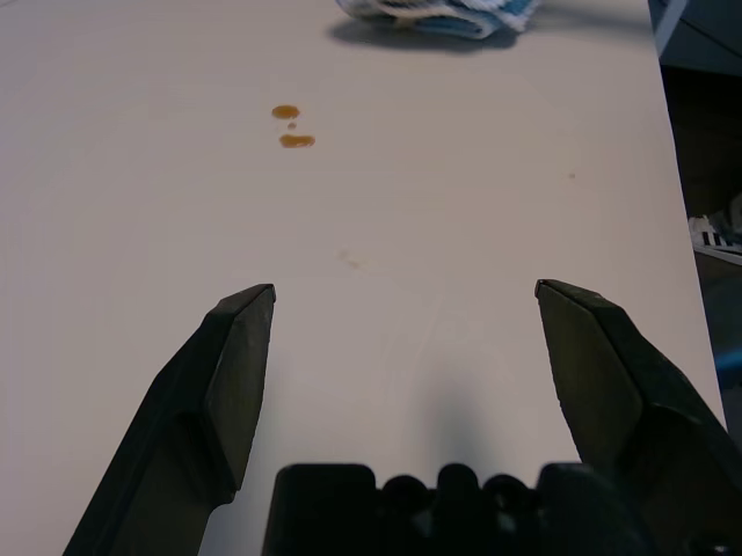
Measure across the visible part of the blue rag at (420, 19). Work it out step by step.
Actual size ≈ 14.9 cm
Edge pixels: (359, 19), (528, 19)
Size in the image = 528 - 359 = 169 px
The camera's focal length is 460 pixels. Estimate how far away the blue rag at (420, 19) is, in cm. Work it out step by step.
Depth = focal length · actual size / size in the image = 460 · 14.9 / 169 = 40.6 cm
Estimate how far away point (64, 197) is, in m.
0.244
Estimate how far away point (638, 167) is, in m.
0.306
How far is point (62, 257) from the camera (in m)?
0.218
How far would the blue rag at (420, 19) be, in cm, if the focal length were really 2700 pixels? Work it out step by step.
Depth = focal length · actual size / size in the image = 2700 · 14.9 / 169 = 238.0 cm
